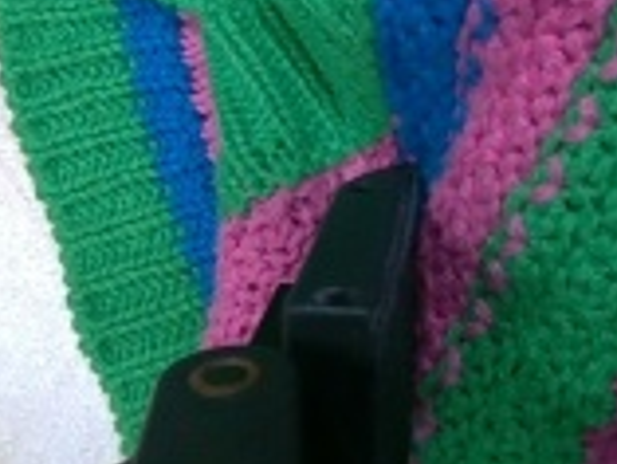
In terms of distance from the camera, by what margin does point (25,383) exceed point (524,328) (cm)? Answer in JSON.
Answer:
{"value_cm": 4.7}
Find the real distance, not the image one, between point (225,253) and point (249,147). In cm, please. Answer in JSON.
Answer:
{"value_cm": 1.2}
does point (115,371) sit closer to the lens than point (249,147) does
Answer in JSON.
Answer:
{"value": false}
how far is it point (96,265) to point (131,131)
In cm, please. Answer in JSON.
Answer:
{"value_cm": 2.3}
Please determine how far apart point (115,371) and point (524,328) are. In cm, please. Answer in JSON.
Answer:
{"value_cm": 6.2}
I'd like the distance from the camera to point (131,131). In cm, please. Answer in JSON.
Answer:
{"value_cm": 10.6}
